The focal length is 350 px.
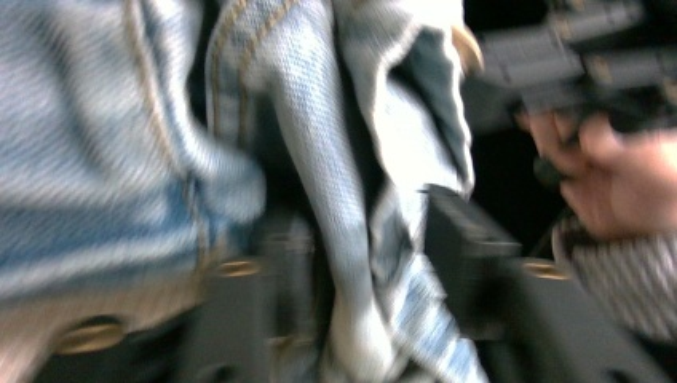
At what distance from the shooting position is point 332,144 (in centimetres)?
8.1

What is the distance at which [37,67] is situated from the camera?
0.084m

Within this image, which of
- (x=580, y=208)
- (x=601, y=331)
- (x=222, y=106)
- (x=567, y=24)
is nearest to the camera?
(x=601, y=331)

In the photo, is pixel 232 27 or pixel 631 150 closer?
pixel 232 27

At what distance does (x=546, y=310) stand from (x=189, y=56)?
0.091 m

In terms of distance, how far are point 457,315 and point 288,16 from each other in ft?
0.285

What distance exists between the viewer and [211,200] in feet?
0.319

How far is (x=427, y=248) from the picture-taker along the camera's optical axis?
0.303ft

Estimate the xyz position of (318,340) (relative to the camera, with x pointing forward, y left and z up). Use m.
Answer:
(0.096, 0.005, -0.042)

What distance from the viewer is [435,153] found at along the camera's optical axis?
120 mm

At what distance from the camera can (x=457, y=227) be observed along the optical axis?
78 millimetres

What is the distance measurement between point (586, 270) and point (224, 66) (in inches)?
9.38

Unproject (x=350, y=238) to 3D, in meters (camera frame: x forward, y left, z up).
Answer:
(0.086, -0.003, -0.012)

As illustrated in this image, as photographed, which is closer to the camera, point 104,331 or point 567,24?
point 104,331

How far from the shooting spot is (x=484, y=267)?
0.238ft

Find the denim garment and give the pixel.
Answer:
(352, 209)

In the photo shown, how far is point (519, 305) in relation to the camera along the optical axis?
6.3 cm

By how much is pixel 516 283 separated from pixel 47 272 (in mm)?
96
